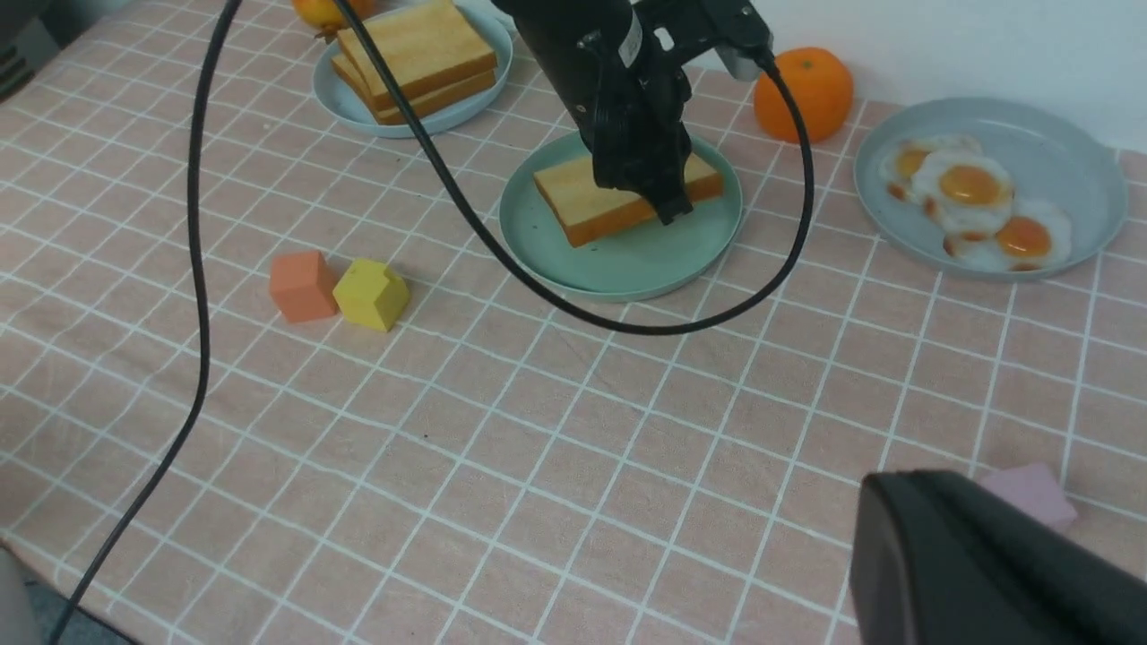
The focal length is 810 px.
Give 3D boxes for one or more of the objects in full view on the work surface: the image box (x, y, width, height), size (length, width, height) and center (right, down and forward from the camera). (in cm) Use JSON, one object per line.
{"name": "yellow block", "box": [333, 259, 77, 72], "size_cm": [3.6, 3.5, 4.0], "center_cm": [-14.2, -1.6, 58.6]}
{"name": "orange cube", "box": [269, 251, 70, 72], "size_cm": [4.3, 3.1, 4.3], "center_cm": [-19.1, -2.4, 59.6]}

